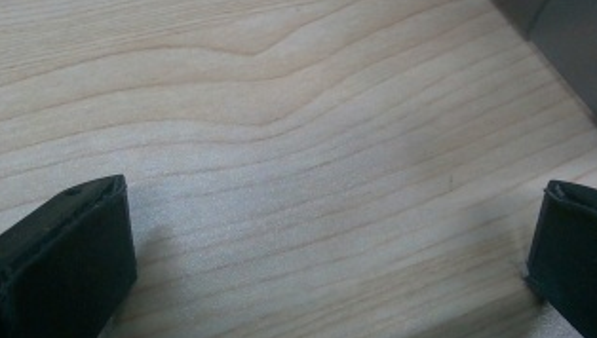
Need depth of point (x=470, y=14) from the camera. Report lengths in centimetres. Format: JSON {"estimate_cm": 17.4}
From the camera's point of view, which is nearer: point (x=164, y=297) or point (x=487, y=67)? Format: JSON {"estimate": "point (x=164, y=297)"}
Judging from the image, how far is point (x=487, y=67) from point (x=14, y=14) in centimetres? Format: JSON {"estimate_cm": 18.7}
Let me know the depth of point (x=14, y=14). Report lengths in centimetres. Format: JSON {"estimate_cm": 16.1}
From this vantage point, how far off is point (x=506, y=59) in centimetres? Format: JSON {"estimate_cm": 16.5}
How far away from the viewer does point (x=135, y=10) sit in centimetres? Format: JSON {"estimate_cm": 16.5}
